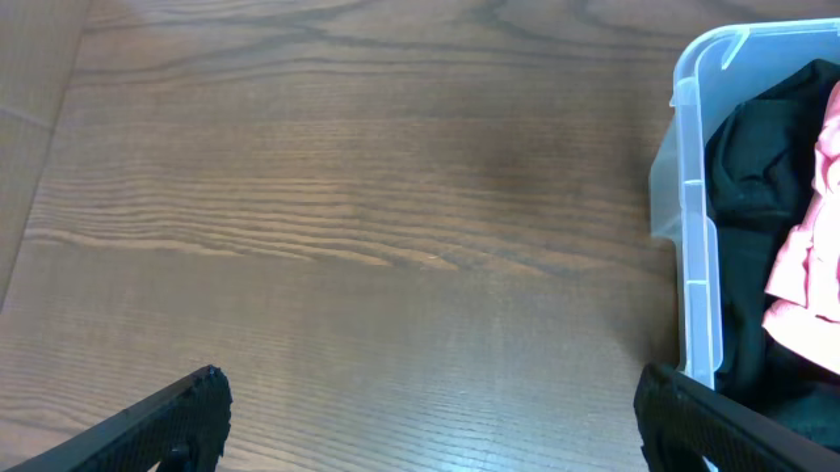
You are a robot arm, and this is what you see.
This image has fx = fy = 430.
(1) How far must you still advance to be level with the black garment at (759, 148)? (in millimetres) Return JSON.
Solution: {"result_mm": 178}
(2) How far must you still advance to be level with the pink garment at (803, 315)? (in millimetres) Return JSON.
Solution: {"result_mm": 115}
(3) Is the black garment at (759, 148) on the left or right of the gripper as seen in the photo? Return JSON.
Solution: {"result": "right"}
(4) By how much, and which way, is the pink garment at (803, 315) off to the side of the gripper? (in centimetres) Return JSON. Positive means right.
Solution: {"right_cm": 20.5}
